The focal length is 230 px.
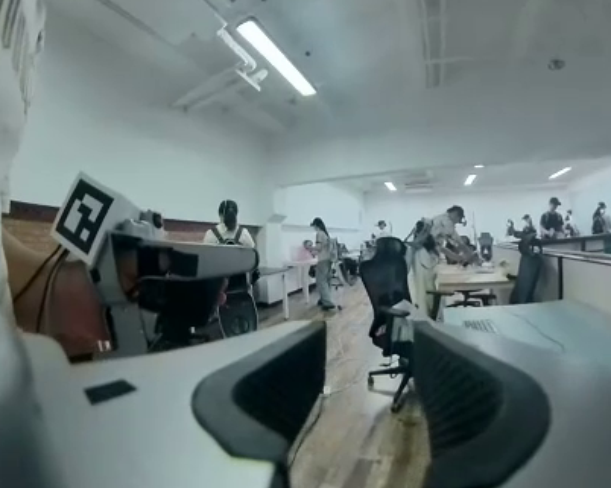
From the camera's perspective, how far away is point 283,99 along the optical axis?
311.1 centimetres

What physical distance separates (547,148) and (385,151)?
94.78 inches

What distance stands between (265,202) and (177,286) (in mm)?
3927

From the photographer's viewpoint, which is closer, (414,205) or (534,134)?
(534,134)

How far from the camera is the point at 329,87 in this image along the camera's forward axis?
9.504 ft

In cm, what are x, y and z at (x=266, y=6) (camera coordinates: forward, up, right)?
(159.4, 225.3, -55.7)

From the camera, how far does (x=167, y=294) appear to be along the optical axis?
0.23m

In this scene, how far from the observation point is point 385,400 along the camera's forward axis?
1.50 m

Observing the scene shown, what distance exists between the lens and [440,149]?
2600mm

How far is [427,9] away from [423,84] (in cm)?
128.9

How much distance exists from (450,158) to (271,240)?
3.15m

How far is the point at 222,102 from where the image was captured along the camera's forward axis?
3022mm

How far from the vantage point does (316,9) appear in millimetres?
1599

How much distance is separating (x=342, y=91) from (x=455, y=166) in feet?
6.71

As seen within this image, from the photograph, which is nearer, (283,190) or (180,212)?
(180,212)

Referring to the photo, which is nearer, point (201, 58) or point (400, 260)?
point (400, 260)

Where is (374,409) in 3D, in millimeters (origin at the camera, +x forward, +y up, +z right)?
(1424, -1188, 412)

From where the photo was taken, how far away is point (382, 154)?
305.1 centimetres

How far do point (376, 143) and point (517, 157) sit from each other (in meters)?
2.09

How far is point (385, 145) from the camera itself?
3.01m

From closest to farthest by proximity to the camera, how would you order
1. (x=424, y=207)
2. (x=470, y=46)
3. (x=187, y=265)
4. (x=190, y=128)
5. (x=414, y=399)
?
1. (x=187, y=265)
2. (x=414, y=399)
3. (x=470, y=46)
4. (x=190, y=128)
5. (x=424, y=207)

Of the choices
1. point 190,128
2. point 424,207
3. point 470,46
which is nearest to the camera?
point 470,46

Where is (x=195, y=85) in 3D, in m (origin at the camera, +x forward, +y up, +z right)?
(2.667, 2.033, -1.623)
